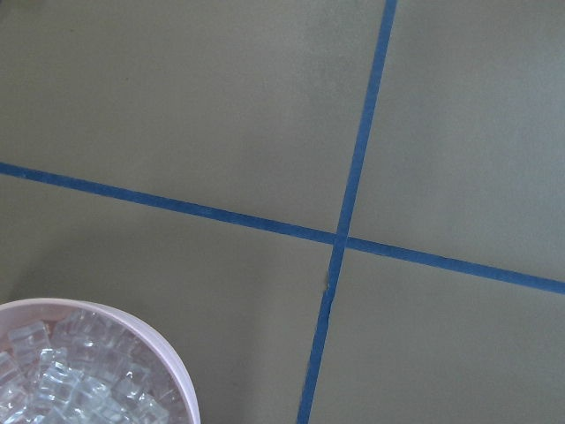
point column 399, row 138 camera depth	36.4 cm.
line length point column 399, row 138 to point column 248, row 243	16.4 cm.
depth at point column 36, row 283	36.2 cm.
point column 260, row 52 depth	37.2 cm.
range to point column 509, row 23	36.9 cm.
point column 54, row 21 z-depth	37.9 cm.
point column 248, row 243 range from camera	36.1 cm.
